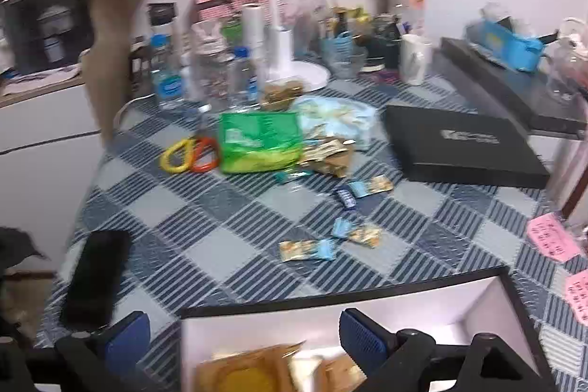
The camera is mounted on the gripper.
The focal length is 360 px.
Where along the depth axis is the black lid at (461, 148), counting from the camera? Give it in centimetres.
53.6 cm from the camera.
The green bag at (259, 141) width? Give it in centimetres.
That'd be about 12.8 cm.
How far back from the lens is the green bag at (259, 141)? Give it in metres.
0.550 m or so.
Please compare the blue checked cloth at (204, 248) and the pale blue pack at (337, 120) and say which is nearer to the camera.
Pretty sure it's the blue checked cloth.
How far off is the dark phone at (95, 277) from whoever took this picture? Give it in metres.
Looks like 0.440 m.
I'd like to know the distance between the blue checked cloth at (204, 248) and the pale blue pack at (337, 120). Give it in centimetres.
My estimate is 32.7 cm.
